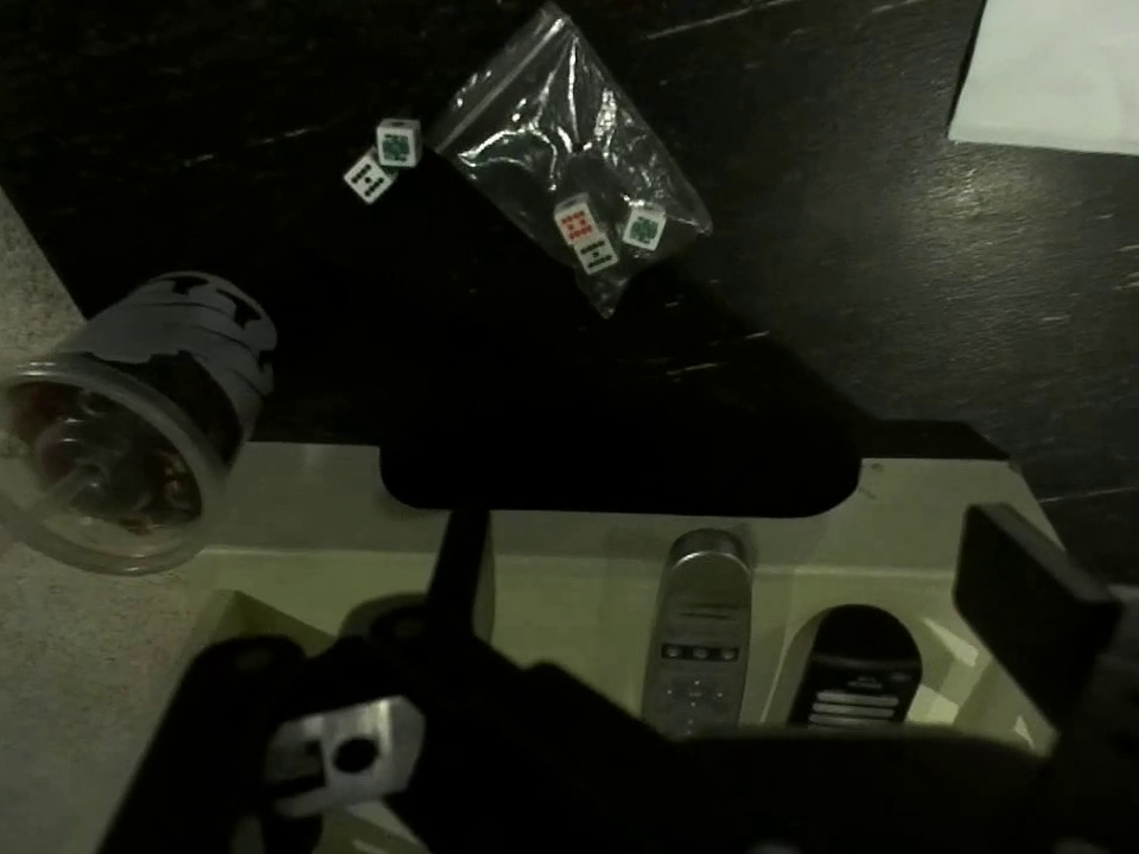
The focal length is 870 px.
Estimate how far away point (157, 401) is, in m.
0.306
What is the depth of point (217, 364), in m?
0.353
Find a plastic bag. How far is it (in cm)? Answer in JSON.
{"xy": [542, 134], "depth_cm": 37.8}
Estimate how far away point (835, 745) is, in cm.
9.5
